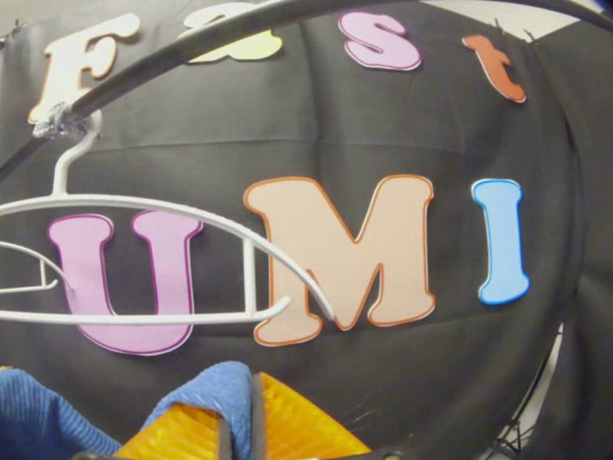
Which is at a greater distance from the camera, the spot at column 46, row 248 or the spot at column 265, row 85? Answer: spot at column 265, row 85
Which is at a greater distance from the camera, the spot at column 67, row 199 or the spot at column 437, row 236? Answer: spot at column 437, row 236
Which is at a greater distance from the camera, the spot at column 463, row 101 or the spot at column 156, row 359? Answer: spot at column 463, row 101
What distance separates the spot at column 505, row 259 from the camera in inches? Answer: 22.8
Distance of the spot at column 505, row 259 relative to the spot at column 156, row 359 in inches? Answer: 28.3
